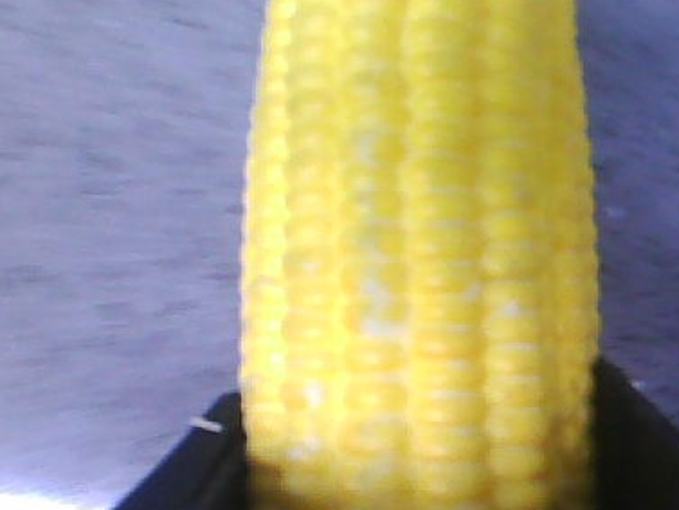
For this image, determine the depth of point x=395, y=247. Use a full sentence.

Point x=395, y=247 appears at a camera distance of 9.4cm.

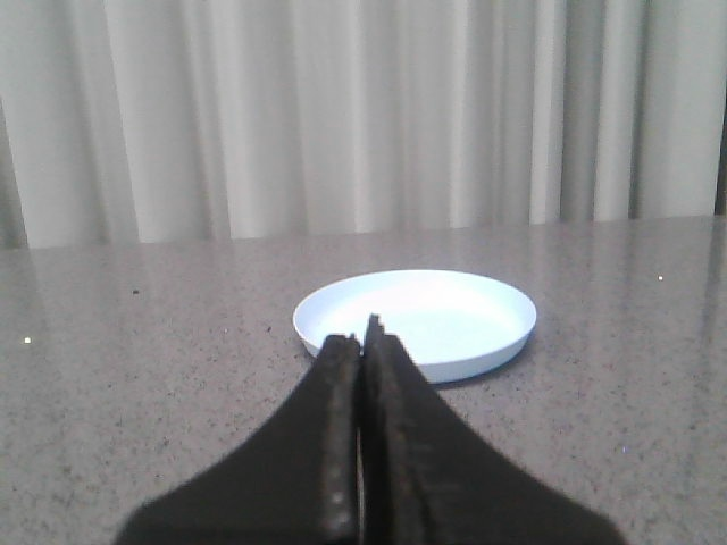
For this image, determine the depth of point x=588, y=225. Use a full sentence.

Point x=588, y=225 appears at a camera distance of 73.7cm.

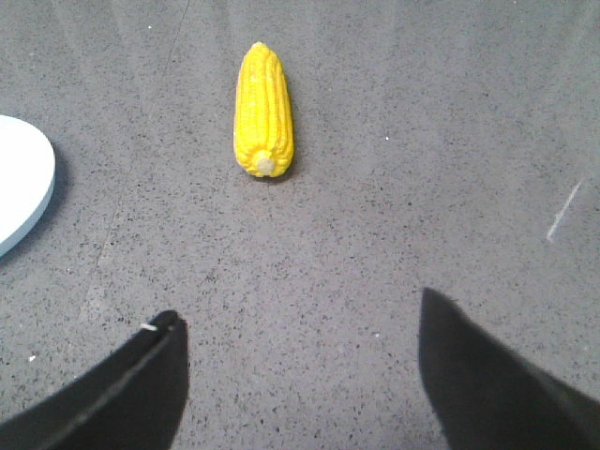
For this image, determine the depth of point x=233, y=163. Use a full sentence.

Point x=233, y=163 appears at a camera distance of 40.8cm.

